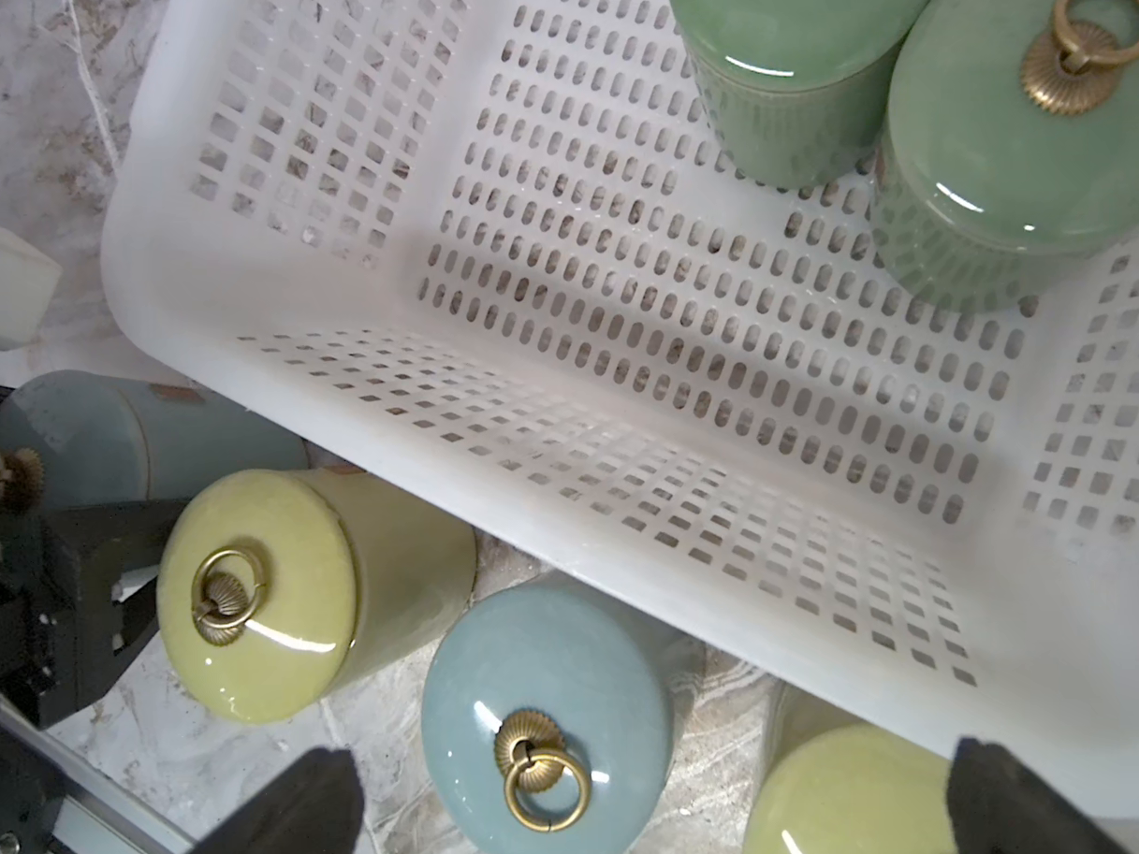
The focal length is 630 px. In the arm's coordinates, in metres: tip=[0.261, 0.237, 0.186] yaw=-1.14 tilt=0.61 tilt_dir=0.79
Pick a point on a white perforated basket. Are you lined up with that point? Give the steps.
White perforated basket: at (1029, 526)
Going straight down, the gripper lands at: (722, 665)
Error right in the picture ≈ 0.095 m
Error up in the picture ≈ 0.029 m
Picture right, in the arm's axes = (cos(yaw), sin(yaw)) = (cos(-1.14), sin(-1.14)) = (0.418, -0.909)
Picture up, in the arm's axes = (-sin(yaw), cos(yaw)) = (0.909, 0.418)
Move = error right × picture right + error up × picture up = 0.095 × (0.418, -0.909) + 0.029 × (0.909, 0.418) = (0.066, -0.074) m
New position = tip + move = (0.261, 0.237) + (0.066, -0.074) = (0.327, 0.163) m
Distance to move = √(0.066² + (-0.074)²) = 0.099 m
Lined up (within 0.02 m)? 0.099 ≥ 0.02, so no
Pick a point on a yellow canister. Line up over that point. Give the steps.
Yellow canister: at (318, 572)
Going straight down, the gripper lands at: (722, 665)
Error right in the picture ≈ -0.130 m
Error up in the picture ≈ 0.016 m
Picture right, in the arm's axes = (cos(yaw), sin(yaw)) = (cos(-1.14), sin(-1.14)) = (0.418, -0.909)
Picture up, in the arm's axes = (-sin(yaw), cos(yaw)) = (0.909, 0.418)
Move = error right × picture right + error up × picture up = -0.130 × (0.418, -0.909) + 0.016 × (0.909, 0.418) = (-0.040, 0.125) m
New position = tip + move = (0.261, 0.237) + (-0.040, 0.125) = (0.221, 0.362) m
Distance to move = √((-0.040)² + 0.125²) = 0.131 m
Lined up already (within 0.02 m)? 0.131 ≥ 0.02, so no
